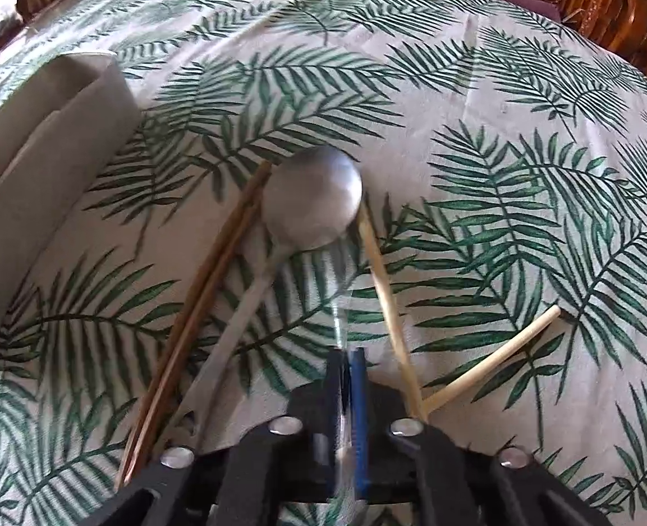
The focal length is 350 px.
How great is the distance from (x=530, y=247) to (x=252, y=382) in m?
0.15

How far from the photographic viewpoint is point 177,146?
0.19 meters

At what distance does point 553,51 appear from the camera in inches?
10.54

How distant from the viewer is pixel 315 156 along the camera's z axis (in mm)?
158

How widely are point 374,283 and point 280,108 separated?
0.13m

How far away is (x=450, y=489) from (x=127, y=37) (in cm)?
45.4

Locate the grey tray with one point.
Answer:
(39, 164)

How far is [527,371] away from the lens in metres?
0.13

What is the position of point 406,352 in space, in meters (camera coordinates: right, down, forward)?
(0.033, 0.035, 0.131)

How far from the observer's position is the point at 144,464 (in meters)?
0.11

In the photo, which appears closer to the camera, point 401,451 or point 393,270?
point 401,451

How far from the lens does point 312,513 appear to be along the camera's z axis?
0.10m

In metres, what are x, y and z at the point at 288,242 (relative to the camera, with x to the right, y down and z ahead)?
(-0.016, -0.009, 0.154)

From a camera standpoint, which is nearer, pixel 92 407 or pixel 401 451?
pixel 401 451

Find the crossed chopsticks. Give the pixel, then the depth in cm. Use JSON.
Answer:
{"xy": [386, 301], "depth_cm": 13.7}

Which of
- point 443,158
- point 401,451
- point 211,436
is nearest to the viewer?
point 401,451

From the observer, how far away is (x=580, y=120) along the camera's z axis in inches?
8.19

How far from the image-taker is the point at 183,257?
0.15 m

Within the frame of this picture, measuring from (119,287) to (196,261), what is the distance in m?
0.04
